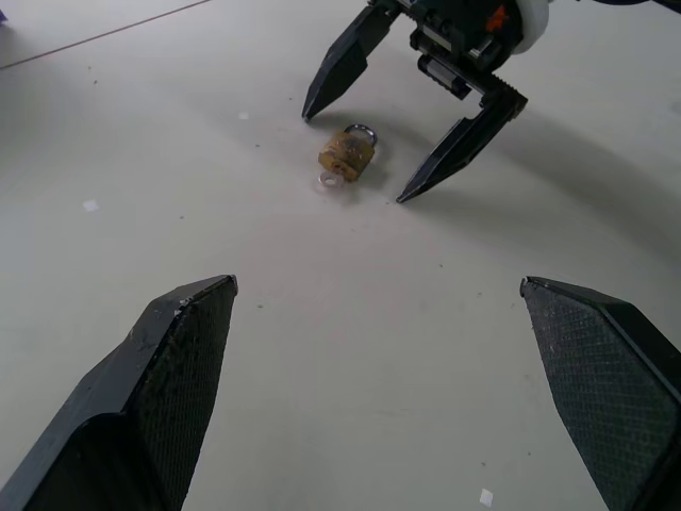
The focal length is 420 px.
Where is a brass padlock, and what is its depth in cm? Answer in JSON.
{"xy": [348, 151], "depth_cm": 22.4}
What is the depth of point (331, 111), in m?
0.254
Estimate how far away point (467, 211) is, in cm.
22.6
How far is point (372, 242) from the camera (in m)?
0.201
